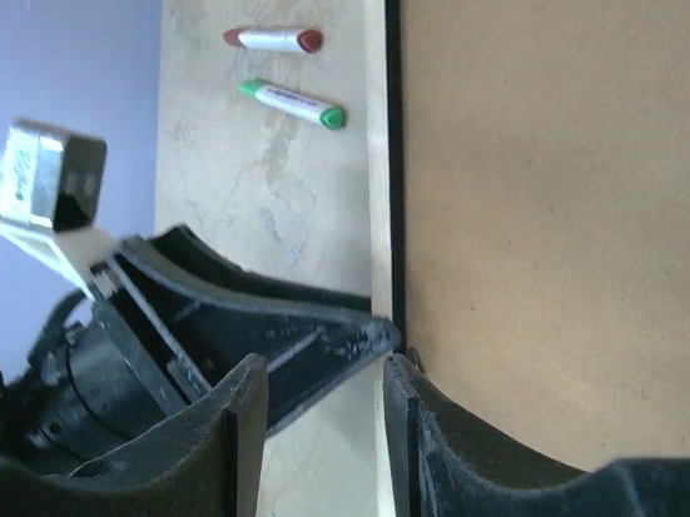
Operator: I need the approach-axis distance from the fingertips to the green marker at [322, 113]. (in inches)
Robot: about 7.5 in
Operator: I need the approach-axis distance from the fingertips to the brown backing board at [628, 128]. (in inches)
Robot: about 2.8 in
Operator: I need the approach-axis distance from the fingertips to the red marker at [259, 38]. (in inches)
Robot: about 10.9 in
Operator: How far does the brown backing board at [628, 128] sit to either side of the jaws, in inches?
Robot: right 3.8 in
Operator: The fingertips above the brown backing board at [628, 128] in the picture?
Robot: no
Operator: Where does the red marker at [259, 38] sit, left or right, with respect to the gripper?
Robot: left
